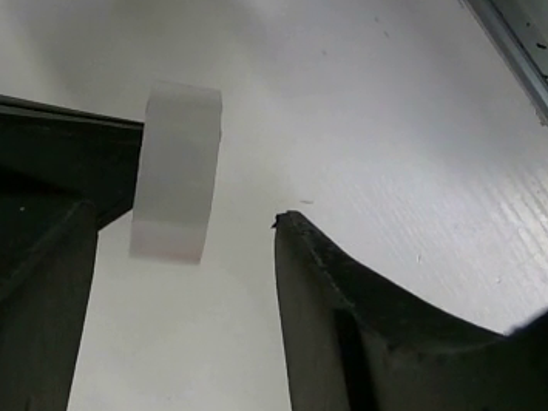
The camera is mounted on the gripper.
Input: Depth reading at the point at [36, 155]? Answer in a sentence.
Output: The point at [36, 155] sits 0.164 m from the camera.
Input: How far from the camera would you say the point at [82, 198] is? Answer in a sentence.
Output: The point at [82, 198] lies at roughly 0.172 m from the camera.
Input: Does the camera see the point at [198, 82] from a shorter distance than the point at [102, 121]? Answer yes or no.
Output: No
